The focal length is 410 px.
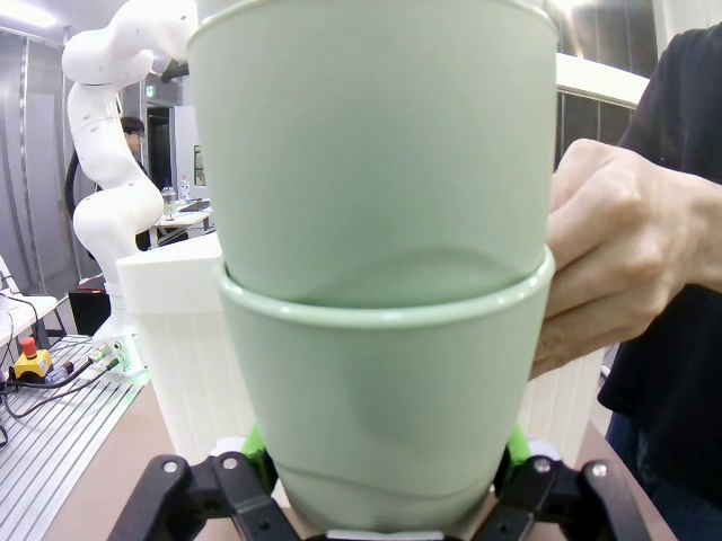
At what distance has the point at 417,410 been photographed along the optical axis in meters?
0.071

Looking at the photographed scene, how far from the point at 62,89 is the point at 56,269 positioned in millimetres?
1933

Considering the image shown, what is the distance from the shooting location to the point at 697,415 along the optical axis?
34.1cm

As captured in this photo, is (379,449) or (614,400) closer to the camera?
(379,449)

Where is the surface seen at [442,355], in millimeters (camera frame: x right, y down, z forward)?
(14, 12, 66)

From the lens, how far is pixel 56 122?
3.117 m

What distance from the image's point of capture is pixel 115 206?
680 millimetres

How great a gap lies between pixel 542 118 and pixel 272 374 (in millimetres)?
68

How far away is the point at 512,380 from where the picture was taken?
3.10 inches

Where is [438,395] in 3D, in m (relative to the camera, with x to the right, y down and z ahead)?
(0.014, 0.020, 0.070)

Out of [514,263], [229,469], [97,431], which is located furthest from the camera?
[97,431]

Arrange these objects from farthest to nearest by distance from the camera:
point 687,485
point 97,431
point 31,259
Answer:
point 31,259 > point 97,431 > point 687,485

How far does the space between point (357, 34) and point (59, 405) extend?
35.98 inches

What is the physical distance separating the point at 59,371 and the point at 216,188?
976 millimetres

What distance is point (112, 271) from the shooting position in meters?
0.722

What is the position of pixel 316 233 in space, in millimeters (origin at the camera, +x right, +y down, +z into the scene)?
(-7, -8, 61)

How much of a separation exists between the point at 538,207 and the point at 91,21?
184.11 inches

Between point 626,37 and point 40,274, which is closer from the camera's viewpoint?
point 40,274

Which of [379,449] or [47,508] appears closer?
[379,449]

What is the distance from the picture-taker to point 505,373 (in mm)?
76

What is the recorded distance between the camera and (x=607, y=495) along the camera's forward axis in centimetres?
7.5

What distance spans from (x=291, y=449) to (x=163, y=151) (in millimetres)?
5746

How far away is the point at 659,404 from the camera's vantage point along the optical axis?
1.352 feet
